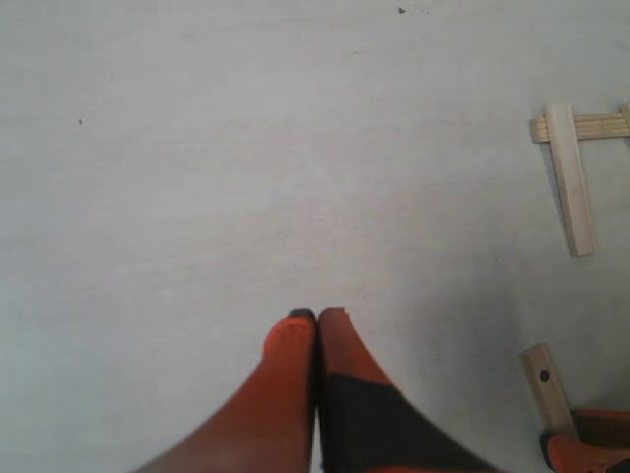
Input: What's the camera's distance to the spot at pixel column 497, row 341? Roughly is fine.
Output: 327 mm.
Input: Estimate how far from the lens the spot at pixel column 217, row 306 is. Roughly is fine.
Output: 276 mm.
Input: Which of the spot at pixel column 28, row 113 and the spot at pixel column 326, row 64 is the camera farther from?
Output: The spot at pixel column 326, row 64.
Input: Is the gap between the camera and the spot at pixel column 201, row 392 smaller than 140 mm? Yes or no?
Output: No.
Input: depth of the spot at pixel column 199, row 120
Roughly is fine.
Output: 291 mm.
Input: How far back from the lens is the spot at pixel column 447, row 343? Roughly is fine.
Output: 316 mm.
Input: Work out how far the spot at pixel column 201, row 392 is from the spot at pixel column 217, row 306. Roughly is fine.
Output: 46 mm.
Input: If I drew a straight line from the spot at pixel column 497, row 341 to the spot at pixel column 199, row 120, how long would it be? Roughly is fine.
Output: 241 mm.
